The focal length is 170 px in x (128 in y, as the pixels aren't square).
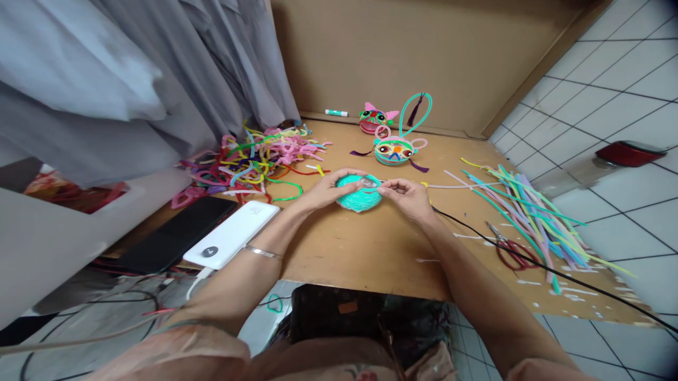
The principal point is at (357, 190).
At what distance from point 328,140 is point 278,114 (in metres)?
0.176

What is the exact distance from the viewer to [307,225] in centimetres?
33.1

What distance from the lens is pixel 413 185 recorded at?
28.0 centimetres

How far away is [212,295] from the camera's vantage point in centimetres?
19.5

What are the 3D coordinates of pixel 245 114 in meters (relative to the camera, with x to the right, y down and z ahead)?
(-0.322, -0.288, 0.475)

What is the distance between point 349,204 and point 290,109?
1.725ft

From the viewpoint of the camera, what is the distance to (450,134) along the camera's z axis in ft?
2.379

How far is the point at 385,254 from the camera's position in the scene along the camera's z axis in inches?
11.80

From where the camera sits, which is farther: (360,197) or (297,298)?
(297,298)

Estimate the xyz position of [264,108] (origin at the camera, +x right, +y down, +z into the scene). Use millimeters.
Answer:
(-245, -283, 432)

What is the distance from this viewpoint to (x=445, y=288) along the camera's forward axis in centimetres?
26.2

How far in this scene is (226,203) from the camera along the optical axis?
1.111ft

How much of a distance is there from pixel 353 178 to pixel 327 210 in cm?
11.8

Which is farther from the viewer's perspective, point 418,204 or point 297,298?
point 297,298

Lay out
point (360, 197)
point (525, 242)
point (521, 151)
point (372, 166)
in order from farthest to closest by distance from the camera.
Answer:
point (521, 151) > point (372, 166) > point (525, 242) > point (360, 197)

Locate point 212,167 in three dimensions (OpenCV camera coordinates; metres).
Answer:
(-0.315, -0.067, 0.359)

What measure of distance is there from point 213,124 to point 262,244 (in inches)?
13.89

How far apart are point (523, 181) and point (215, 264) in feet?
2.366

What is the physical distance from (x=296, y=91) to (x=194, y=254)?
879 mm

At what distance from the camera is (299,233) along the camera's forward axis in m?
0.317

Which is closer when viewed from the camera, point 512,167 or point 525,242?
point 525,242

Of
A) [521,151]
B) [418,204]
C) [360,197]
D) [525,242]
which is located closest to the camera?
[418,204]

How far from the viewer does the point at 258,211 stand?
1.030 ft
